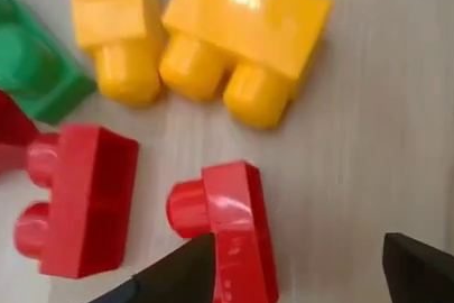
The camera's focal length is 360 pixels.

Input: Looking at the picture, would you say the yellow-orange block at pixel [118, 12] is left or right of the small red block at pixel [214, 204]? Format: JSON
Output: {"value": "left"}
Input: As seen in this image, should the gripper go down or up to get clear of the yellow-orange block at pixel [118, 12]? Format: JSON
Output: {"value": "down"}
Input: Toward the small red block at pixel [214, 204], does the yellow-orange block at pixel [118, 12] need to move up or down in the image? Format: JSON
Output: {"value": "down"}
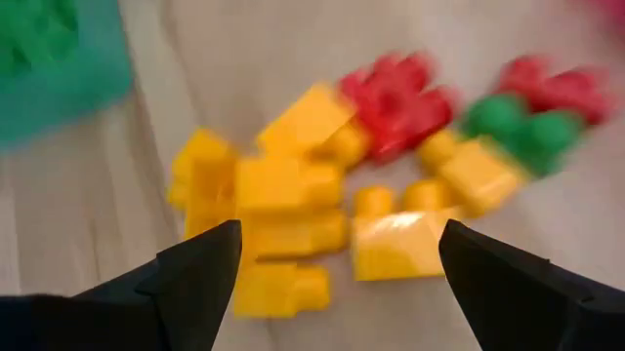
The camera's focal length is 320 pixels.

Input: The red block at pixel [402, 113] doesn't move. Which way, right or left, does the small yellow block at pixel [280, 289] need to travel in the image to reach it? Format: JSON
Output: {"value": "right"}
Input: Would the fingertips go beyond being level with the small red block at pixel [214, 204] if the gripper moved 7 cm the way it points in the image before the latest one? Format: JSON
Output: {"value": true}
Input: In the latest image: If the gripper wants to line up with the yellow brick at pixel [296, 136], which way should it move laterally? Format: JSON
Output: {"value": "left"}
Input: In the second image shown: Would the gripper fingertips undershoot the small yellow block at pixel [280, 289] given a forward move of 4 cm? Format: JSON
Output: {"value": true}
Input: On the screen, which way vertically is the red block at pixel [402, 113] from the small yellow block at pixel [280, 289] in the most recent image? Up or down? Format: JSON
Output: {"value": "up"}
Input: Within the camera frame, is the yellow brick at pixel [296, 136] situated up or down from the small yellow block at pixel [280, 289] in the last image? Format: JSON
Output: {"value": "up"}
